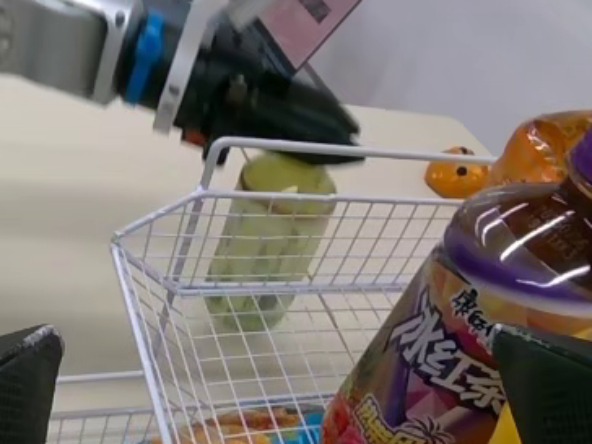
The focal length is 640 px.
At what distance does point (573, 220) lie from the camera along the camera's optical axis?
17.3cm

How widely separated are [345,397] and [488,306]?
0.08 meters

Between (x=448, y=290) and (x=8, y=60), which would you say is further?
(x=8, y=60)

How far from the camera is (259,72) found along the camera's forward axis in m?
0.34

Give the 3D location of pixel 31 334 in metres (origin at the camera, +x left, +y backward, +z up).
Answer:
(0.038, -0.087, -0.016)

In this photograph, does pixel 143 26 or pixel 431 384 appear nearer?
pixel 431 384

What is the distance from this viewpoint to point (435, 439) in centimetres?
19.4

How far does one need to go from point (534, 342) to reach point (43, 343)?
7.4 centimetres

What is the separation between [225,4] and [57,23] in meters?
0.08

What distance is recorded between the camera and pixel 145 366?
218 mm

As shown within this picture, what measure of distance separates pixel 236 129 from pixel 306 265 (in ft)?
0.35

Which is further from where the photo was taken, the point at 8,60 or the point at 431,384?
the point at 8,60

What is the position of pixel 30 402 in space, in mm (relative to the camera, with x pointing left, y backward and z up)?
(37, -82, -25)

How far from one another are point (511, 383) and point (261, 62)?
0.27 metres

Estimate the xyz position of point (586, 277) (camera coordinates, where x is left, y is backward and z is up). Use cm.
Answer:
(-7.3, -16.7, -1.4)

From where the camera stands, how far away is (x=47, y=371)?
0.302ft

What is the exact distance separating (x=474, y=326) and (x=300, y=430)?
179mm

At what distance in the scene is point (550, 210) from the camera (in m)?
0.18

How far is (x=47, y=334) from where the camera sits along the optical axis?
0.09 metres

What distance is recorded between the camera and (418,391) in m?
0.19

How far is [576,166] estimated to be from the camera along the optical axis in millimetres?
170
